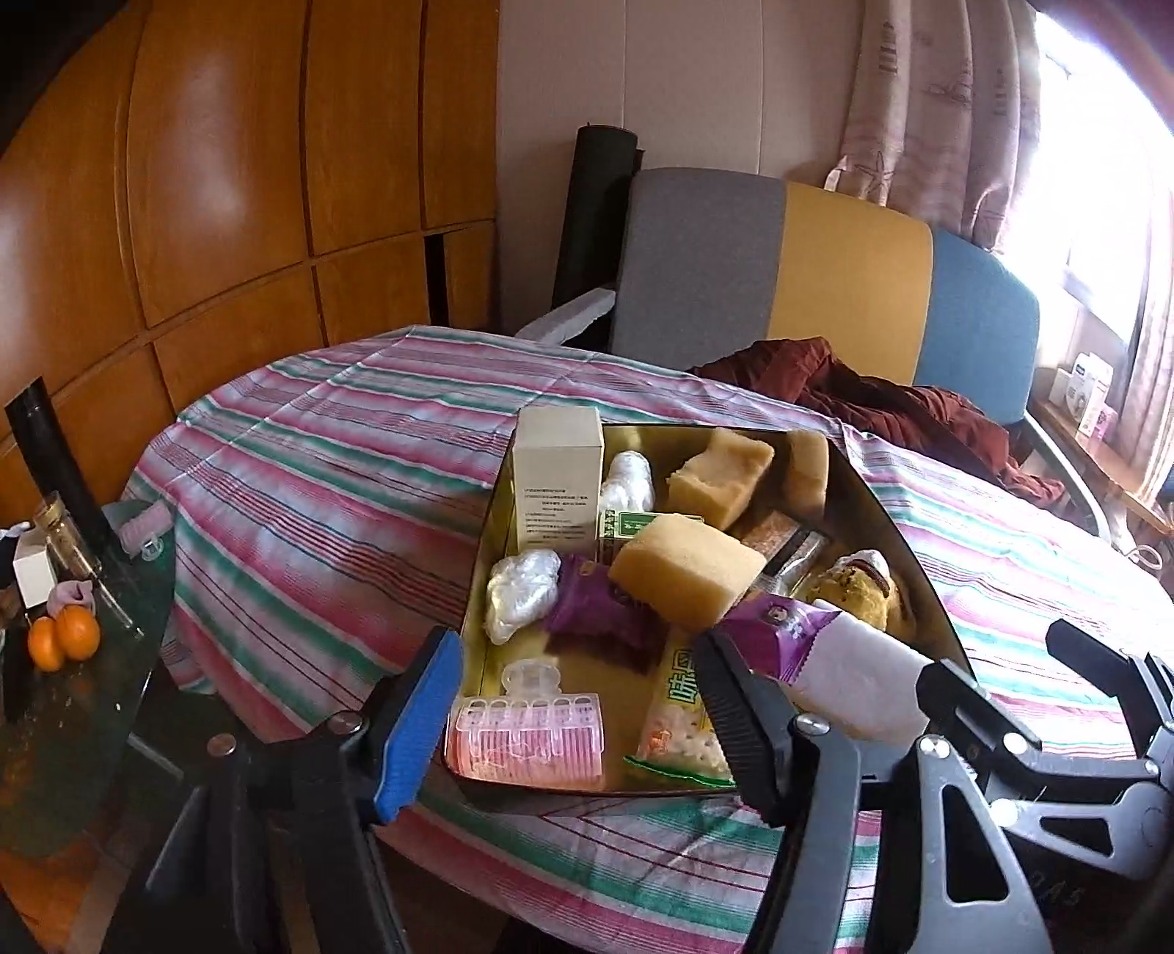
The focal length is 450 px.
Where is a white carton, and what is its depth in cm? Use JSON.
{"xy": [557, 478], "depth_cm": 25.3}
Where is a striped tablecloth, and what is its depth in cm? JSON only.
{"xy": [330, 469], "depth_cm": 39.9}
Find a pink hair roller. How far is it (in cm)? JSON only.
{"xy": [524, 740], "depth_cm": 17.4}
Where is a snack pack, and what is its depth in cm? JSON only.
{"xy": [679, 719], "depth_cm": 19.1}
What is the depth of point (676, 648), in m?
0.222
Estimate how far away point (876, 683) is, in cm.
18.3
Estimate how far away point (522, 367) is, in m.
0.576
